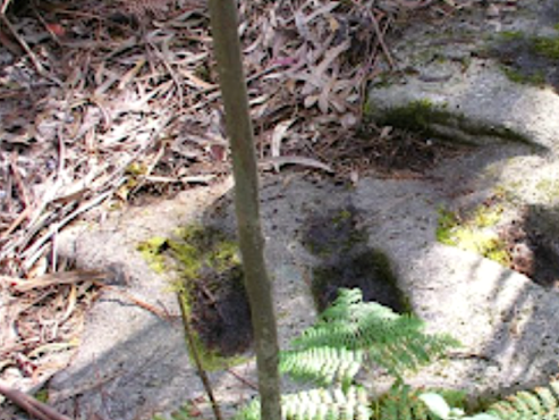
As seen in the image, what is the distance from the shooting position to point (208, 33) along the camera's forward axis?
3.85 m

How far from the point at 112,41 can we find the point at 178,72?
37 centimetres

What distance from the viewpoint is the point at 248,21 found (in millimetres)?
3899

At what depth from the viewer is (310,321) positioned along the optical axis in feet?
8.55

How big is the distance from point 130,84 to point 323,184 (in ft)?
3.19

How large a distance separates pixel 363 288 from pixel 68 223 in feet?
3.26

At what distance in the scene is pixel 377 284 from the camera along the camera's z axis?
2.79 m

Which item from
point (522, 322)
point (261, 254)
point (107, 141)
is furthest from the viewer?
point (107, 141)

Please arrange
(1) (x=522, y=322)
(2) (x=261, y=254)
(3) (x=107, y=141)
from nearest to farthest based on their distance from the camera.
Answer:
(2) (x=261, y=254)
(1) (x=522, y=322)
(3) (x=107, y=141)

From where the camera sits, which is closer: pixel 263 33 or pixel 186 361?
pixel 186 361

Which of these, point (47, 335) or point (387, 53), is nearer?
point (47, 335)

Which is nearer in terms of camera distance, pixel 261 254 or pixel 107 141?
pixel 261 254

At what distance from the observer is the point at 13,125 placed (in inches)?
136

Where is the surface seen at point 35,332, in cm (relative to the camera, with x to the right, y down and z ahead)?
(-69, 35, 272)

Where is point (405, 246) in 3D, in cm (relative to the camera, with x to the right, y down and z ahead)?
(39, 11, 280)

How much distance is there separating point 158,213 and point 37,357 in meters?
0.63

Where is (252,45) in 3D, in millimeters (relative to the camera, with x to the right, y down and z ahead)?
(-108, -668, 3760)

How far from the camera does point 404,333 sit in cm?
214

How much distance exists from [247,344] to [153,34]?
1.68m

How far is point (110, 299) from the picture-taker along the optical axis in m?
2.78

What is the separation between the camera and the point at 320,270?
2.81m

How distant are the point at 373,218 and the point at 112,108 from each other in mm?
1170

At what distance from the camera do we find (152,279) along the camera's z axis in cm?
282
